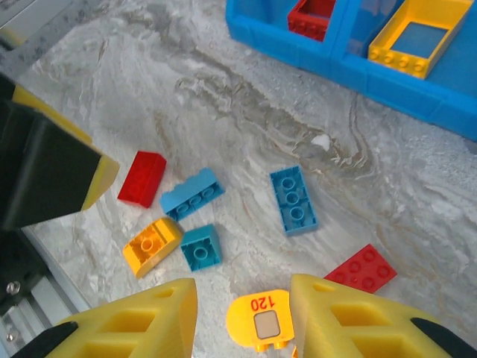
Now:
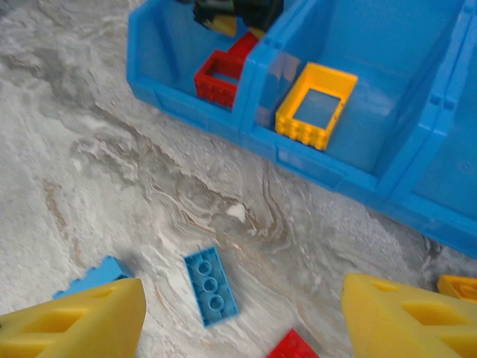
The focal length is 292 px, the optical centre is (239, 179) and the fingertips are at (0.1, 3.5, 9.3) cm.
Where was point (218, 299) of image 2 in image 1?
[299, 210]
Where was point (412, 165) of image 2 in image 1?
out of view
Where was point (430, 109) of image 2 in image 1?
out of view
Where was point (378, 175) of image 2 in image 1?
out of view
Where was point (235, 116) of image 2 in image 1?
[326, 44]
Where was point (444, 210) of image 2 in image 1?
out of view
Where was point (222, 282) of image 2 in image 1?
[304, 197]
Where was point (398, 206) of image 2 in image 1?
out of view
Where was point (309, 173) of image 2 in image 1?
[402, 102]
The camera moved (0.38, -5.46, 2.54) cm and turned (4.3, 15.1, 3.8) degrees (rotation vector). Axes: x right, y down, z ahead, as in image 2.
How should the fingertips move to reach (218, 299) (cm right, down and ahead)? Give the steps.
Same point in image 1: (299, 210)
Lens distortion: small
Without the rotation = (299, 210) rotated by (-4.3, -15.1, -3.8) degrees = (224, 230)
Parallax in y = 230 - 299 = -69 px
Pixels from centre = 230 - 179 = 51 px
Depth = (focal length · move down - pixels from centre · move ahead) / parallax = (292 · (-5.46) - 51 · 2.54) / (-69) = (-1594.32 - 129.54) / (-69) = -1723.86 / (-69) = 25.0 cm
Right of the camera = (x - centre x) · depth / focal length = (218 - 239) · 25.0 / 292 = -1.8 cm
Down from the camera = (y - centre y) · depth / focal length = (299 - 179) · 25.0 / 292 = 10.3 cm
Offset = (right, down, depth) - fingertips = (-1.8, 10.3, 25.0) - (0.1, 3.5, 9.3) = (-1.9, 6.8, 15.7) cm
Would closing now pinch that exact spot? no
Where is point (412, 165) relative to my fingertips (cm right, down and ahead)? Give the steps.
Same point in image 1: out of view, so can't triangulate
Depth by eye ≈ 23.5 cm
Right of the camera ≈ 14.1 cm
Down from the camera ≈ -1.2 cm
Offset = (right, down, depth) - fingertips = (14.1, -1.2, 23.5) - (0.1, 3.5, 9.3) = (14.0, -4.7, 14.2) cm
Would closing now pinch that exact spot? no
